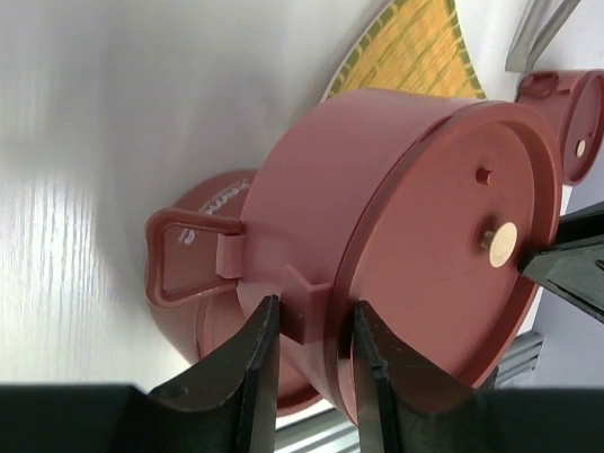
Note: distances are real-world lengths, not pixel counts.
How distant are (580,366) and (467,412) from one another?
38.08 inches

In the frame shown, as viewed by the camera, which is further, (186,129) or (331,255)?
(186,129)

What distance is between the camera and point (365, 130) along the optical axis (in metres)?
0.148

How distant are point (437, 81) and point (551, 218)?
25.7cm

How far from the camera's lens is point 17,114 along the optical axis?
23.0 centimetres

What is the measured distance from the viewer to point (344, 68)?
342 millimetres

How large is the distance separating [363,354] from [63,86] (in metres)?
0.225

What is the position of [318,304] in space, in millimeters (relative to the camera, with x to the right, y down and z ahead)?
(5, 23, 130)

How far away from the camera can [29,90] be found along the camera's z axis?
0.231 m

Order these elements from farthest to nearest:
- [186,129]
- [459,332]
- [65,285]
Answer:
1. [186,129]
2. [65,285]
3. [459,332]

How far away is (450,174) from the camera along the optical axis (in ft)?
0.538

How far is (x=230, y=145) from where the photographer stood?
310 millimetres

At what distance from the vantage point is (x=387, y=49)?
373 millimetres

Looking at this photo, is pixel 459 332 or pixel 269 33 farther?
pixel 269 33

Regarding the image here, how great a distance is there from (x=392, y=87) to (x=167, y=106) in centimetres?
20.5

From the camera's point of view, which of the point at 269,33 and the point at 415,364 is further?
the point at 269,33

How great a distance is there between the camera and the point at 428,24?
39.6cm

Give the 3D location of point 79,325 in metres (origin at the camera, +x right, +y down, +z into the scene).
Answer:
(-0.137, 0.061, 0.275)

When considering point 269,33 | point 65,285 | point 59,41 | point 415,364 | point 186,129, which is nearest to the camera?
point 415,364

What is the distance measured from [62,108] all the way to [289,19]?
0.530ft

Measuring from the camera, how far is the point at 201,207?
0.257 metres

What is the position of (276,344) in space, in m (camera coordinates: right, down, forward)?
(-0.006, 0.027, 0.100)

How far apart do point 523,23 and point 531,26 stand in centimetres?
1.2
